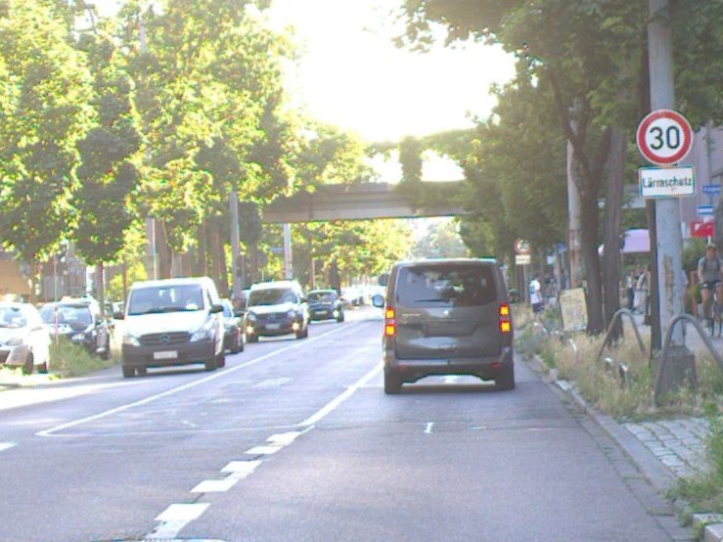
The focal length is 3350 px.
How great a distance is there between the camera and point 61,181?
7549cm

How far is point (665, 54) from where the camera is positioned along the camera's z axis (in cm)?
3873

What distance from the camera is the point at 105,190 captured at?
75822 millimetres

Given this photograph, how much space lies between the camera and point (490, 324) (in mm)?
46549

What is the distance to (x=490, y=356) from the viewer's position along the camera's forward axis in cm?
4655

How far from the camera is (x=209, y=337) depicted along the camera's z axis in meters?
67.0
